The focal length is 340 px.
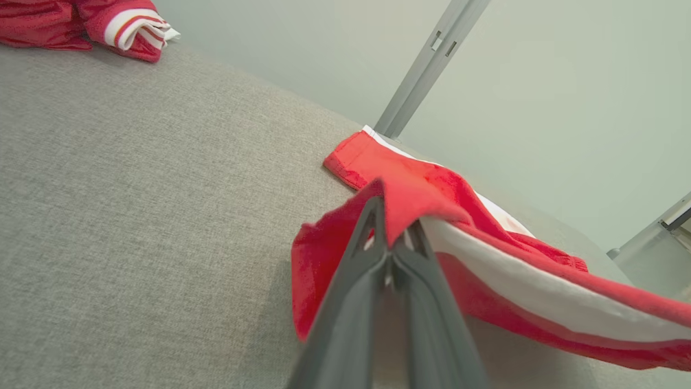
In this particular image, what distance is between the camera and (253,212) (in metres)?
0.238

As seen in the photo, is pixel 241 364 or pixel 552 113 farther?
pixel 552 113

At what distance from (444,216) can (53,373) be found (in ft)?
0.542

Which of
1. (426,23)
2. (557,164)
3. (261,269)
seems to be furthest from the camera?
(557,164)

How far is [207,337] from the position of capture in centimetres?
17.2

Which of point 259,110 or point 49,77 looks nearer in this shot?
point 49,77

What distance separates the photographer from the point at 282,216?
24.8 centimetres

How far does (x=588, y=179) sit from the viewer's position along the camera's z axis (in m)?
0.930

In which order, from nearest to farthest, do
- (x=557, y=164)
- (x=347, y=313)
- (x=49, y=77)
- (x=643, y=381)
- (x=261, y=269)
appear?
(x=347, y=313) < (x=261, y=269) < (x=49, y=77) < (x=643, y=381) < (x=557, y=164)

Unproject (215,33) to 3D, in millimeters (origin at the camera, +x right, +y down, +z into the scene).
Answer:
(-251, -313, 664)

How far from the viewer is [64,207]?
0.605 feet

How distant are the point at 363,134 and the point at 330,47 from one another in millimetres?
382

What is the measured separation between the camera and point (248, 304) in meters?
0.192

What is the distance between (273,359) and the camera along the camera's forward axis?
0.584 feet

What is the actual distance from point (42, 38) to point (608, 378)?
21.91 inches

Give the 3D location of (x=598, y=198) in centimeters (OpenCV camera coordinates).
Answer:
(79.6, 1.2, 97.4)

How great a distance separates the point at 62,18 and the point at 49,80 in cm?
4.7

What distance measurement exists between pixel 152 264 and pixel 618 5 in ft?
3.103

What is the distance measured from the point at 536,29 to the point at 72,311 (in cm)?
85.8

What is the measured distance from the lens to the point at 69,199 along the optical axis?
0.617 ft

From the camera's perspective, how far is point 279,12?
644 mm

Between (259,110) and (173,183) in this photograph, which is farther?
(259,110)

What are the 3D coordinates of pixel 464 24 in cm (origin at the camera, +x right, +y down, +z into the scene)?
(24.9, -35.8, 67.4)
